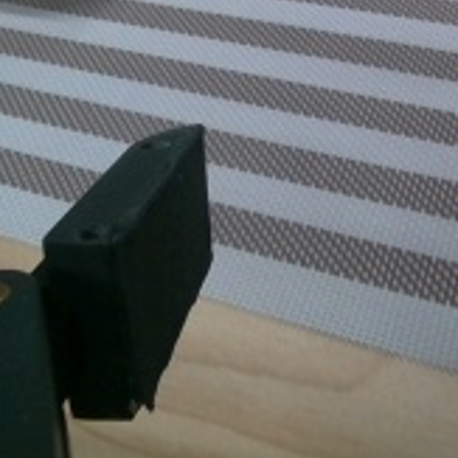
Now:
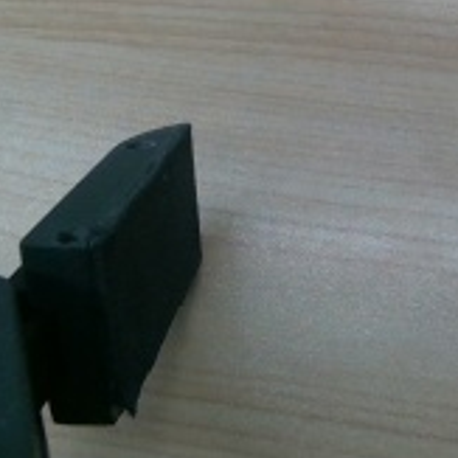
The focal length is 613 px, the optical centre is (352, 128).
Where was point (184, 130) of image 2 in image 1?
on the gripper
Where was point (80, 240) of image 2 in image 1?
on the gripper
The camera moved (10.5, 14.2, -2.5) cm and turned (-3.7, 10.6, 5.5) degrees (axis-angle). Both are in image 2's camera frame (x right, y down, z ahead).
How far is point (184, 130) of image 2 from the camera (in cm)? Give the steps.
Match in image 1: it moves with the camera, so can't triangulate
Estimated depth ≈ 8.5 cm
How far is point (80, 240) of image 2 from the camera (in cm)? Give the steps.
Match in image 1: it moves with the camera, so can't triangulate
Estimated depth ≈ 6.1 cm
